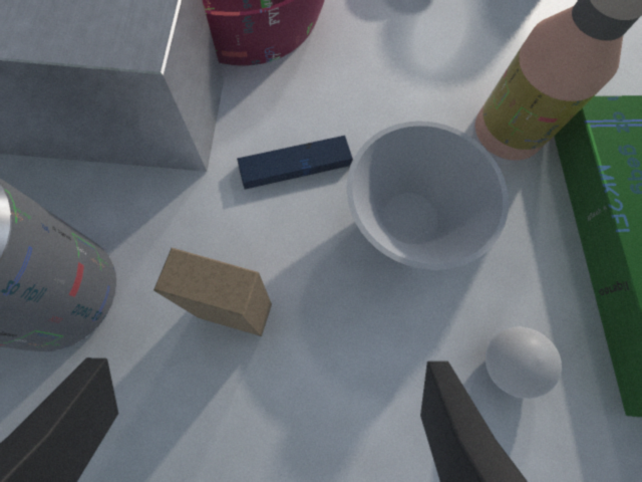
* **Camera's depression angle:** 71°
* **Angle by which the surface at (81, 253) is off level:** 90°
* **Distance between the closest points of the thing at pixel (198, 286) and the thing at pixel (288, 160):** 7.1 cm
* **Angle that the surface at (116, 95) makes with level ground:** 90°
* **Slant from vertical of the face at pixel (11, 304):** 0°
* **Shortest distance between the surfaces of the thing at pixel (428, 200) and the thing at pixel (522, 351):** 4.8 cm
